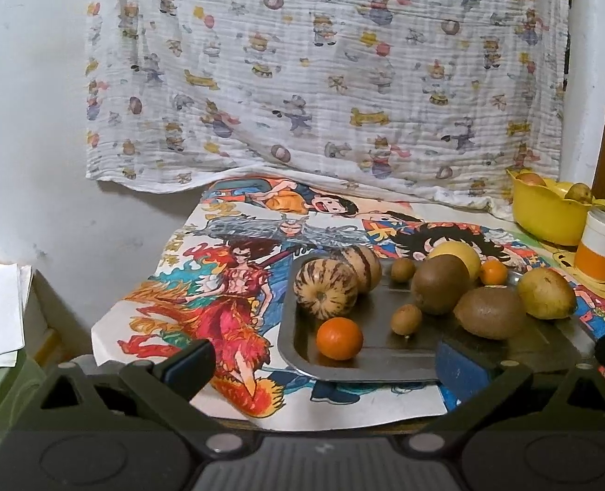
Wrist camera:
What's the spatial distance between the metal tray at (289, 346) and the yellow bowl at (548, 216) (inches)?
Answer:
Approximately 19.8 inches.
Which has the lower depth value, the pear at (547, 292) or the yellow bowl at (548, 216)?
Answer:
The pear.
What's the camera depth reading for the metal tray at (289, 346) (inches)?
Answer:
Approximately 9.3 inches.
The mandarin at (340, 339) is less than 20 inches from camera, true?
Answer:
Yes.
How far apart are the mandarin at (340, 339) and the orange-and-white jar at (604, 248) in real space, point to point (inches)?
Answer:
Approximately 17.6 inches.
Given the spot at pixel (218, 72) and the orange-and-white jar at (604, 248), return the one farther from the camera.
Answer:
The spot at pixel (218, 72).
